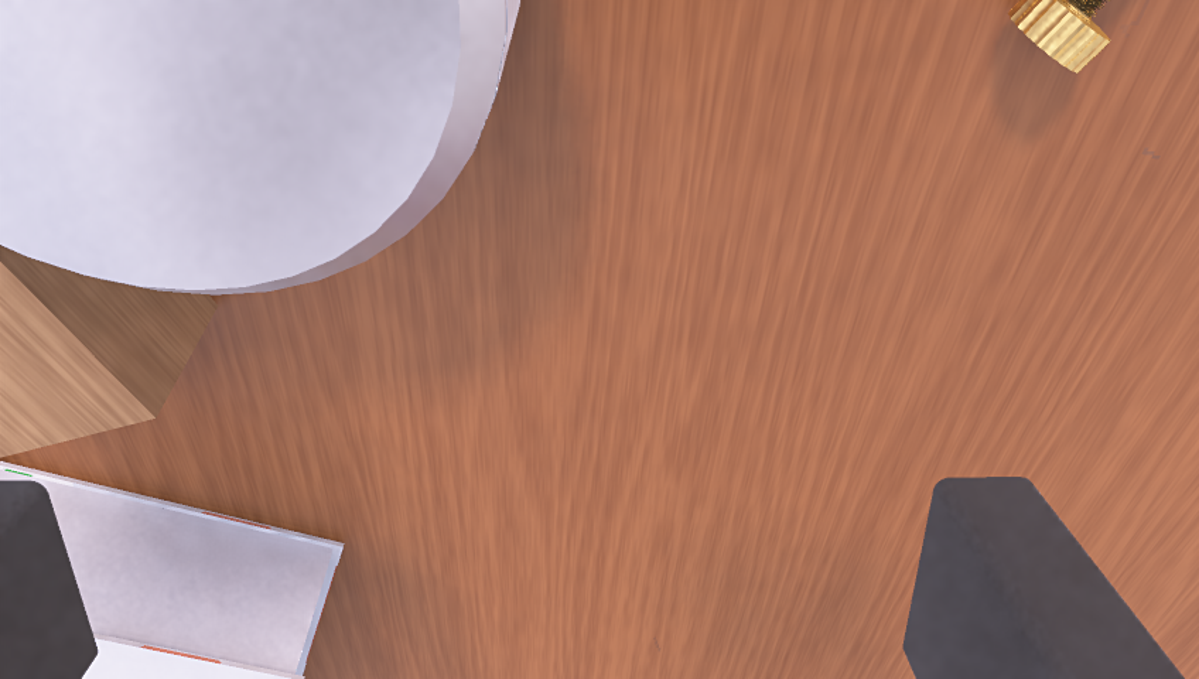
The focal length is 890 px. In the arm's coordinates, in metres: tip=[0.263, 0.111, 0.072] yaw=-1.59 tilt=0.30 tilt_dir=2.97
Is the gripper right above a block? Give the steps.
Block: at (86, 351)
Where the gripper would land: (548, 217)
Error right in the image ~ -0.066 m
Error up in the image ~ -0.006 m
Image right, in the arm's axes = (cos(yaw), sin(yaw)) = (cos(-1.59), sin(-1.59)) = (-0.019, -1.000)
Image up, in the arm's axes = (-sin(yaw), cos(yaw)) = (1.000, -0.019)
Move = error right * image right + error up * image up = -0.066 * (-0.019, -1.000) + (-0.006) * (1.000, -0.019) = (-0.005, 0.066) m
Target = tip + move = (0.263, 0.111) + (-0.005, 0.066) = (0.258, 0.177) m
Distance to move = sqrt((-0.005)**2 + 0.066**2) = 0.066 m
Lined up (within 0.02 m)? 0.066 >= 0.02, so no
